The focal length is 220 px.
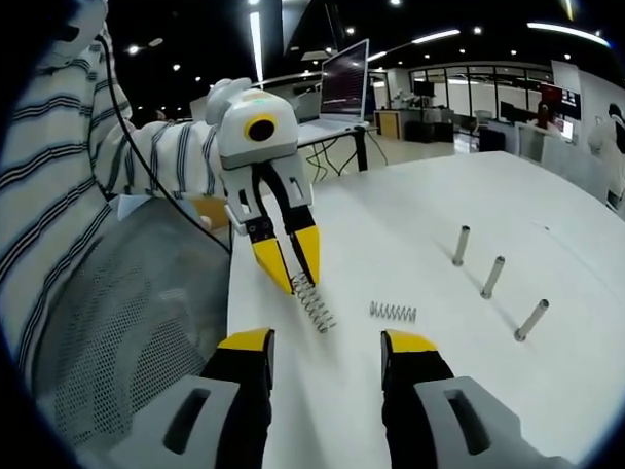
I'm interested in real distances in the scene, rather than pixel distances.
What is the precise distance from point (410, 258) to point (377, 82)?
6.521 m

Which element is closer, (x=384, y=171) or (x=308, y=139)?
(x=308, y=139)

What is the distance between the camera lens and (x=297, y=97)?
503.9 cm

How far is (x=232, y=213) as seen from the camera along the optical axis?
182 mm

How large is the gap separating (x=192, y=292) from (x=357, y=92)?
57.6 centimetres

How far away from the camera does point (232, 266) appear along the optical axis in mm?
345

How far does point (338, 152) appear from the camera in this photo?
3.671 m

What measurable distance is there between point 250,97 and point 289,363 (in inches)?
9.83

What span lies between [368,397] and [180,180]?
34.4 cm

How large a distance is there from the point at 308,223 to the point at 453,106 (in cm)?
631.4

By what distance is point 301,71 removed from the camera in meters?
4.823

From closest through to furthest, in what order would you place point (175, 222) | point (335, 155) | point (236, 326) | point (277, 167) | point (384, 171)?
1. point (277, 167)
2. point (236, 326)
3. point (175, 222)
4. point (384, 171)
5. point (335, 155)

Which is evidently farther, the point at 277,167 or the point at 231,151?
the point at 277,167

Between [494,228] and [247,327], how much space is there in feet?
1.406

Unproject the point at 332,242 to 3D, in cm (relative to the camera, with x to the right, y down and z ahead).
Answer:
(3.3, 1.2, 35.2)

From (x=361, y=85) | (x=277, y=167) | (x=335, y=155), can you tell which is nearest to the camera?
(x=277, y=167)

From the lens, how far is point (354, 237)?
35.4 cm

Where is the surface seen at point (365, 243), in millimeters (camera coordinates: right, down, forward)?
(83, 14, 334)

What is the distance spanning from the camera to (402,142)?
13.389 ft

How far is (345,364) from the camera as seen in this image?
0.592 feet

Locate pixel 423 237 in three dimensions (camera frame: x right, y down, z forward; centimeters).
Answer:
(17.7, 0.4, 31.7)

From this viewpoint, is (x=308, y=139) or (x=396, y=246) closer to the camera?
(x=396, y=246)

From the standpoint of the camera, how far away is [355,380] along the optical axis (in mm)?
164
